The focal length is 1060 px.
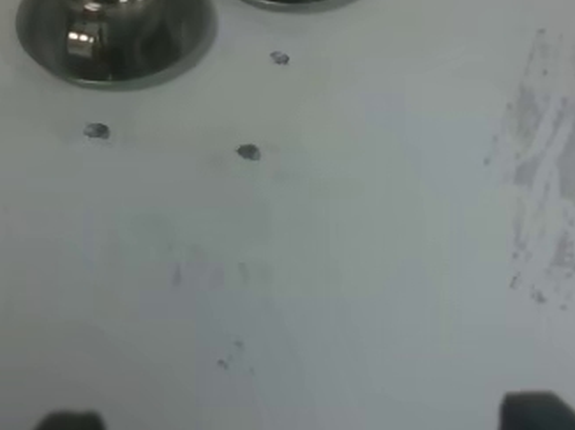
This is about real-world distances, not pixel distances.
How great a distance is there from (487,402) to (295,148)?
144 mm

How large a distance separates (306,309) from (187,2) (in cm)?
18.4

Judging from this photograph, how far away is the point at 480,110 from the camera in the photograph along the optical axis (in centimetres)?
49.4

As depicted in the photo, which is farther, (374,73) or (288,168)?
(374,73)

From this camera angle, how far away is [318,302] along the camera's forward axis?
0.424m

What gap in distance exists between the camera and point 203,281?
42.8 centimetres

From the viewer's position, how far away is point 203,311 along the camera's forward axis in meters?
0.419

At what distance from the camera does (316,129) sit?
48.3cm

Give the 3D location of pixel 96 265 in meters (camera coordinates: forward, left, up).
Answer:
(0.431, 0.078, -0.021)

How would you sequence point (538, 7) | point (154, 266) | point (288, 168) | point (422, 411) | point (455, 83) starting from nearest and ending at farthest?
point (422, 411), point (154, 266), point (288, 168), point (455, 83), point (538, 7)

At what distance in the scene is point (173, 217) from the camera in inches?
17.64

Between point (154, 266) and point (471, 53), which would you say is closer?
point (154, 266)

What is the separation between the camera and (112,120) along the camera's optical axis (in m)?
0.483

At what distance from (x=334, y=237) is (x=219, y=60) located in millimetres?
119

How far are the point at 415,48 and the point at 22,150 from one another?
0.195 metres

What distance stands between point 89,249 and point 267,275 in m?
0.075

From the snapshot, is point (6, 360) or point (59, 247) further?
point (59, 247)

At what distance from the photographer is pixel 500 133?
1.589 feet

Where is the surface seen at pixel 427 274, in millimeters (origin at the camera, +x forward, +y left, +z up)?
(434, -57, -24)

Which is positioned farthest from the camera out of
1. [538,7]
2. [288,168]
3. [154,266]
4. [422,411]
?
[538,7]

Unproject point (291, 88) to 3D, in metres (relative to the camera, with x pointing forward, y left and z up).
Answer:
(0.500, -0.002, 0.060)

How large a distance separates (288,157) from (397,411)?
5.13 inches

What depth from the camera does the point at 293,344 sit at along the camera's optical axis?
41.1cm
